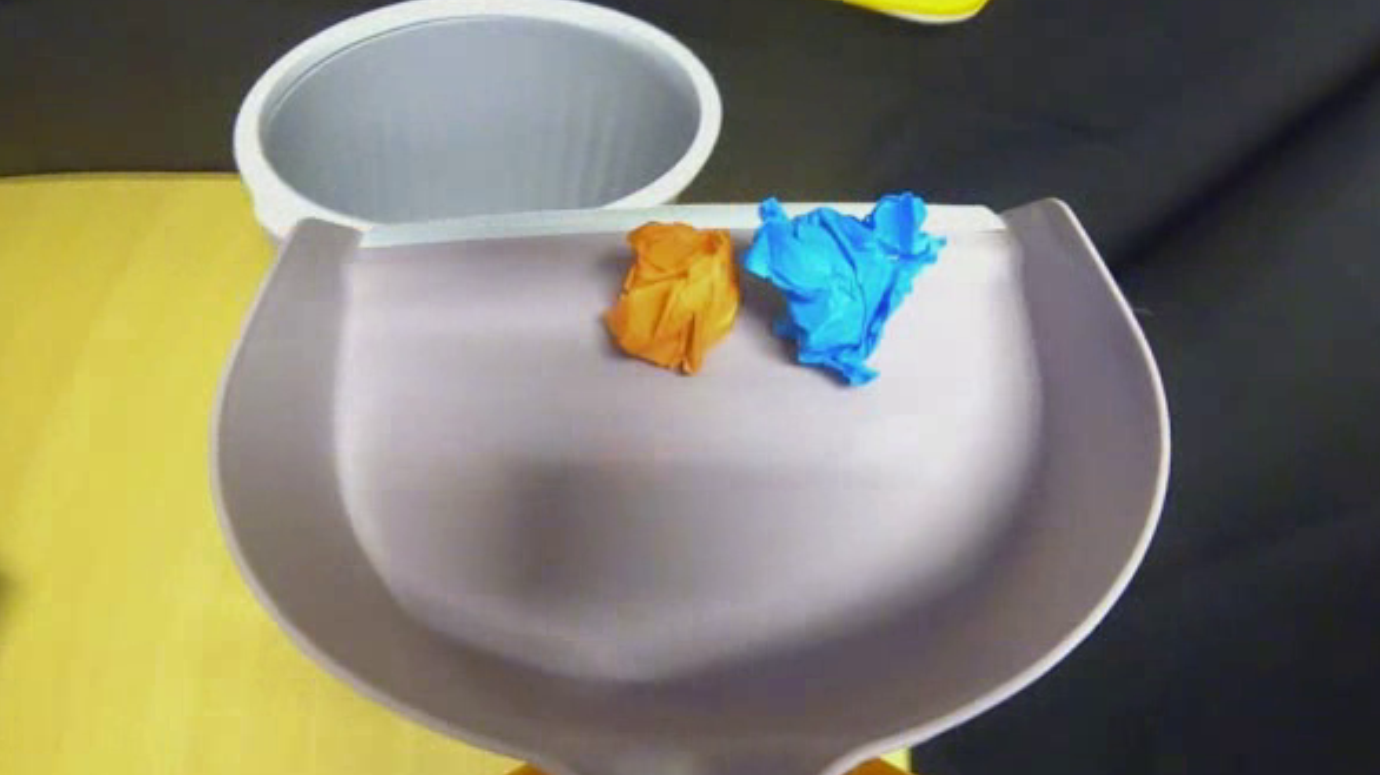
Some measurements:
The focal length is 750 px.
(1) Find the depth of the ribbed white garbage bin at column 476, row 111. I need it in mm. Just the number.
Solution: 389
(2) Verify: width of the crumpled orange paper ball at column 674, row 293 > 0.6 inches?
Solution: Yes.
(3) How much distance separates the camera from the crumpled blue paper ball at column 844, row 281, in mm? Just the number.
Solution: 176
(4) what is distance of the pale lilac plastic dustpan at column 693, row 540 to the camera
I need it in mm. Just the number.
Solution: 168
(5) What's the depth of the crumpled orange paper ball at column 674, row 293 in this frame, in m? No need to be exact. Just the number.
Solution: 0.18
